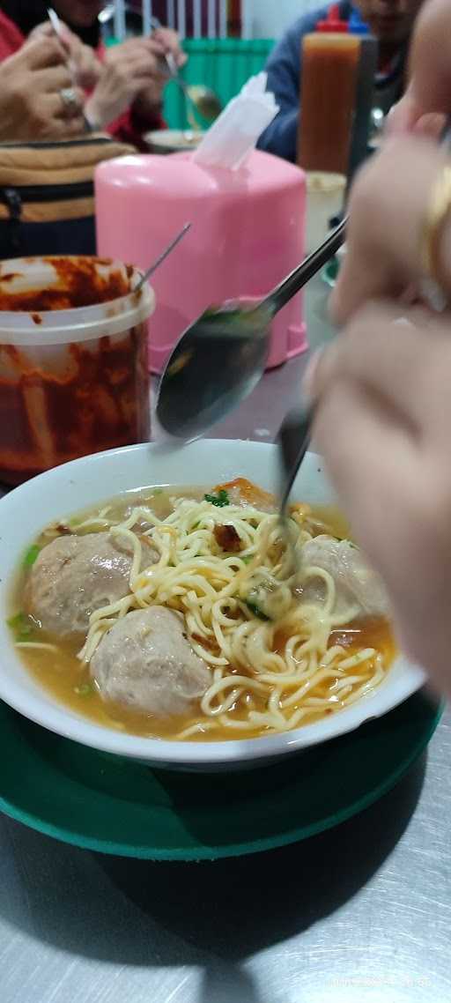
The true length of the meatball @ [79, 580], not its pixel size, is 2 inches.
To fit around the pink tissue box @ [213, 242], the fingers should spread 6 inches.
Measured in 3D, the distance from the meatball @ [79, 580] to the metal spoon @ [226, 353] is 5 inches.
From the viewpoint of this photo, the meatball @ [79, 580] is 20 inches away.
